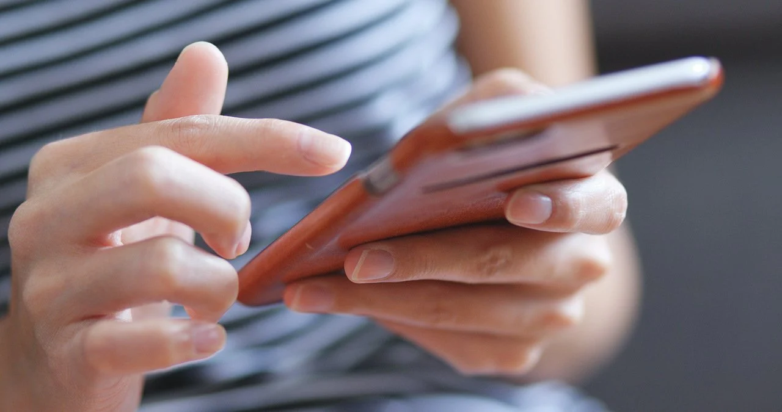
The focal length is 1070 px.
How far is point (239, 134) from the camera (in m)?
0.336
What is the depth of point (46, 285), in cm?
33.3
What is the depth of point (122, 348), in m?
0.317
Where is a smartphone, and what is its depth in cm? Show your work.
Position in the image: (481, 163)
Edges: (242, 268), (719, 65)
Apparent size = √((719 - 242)² + (268 - 65)²) = 518 px
Real size ≈ 14.5 cm
Depth = focal length · real size / apparent size = 1070 · 14.5 / 518 = 30.0 cm
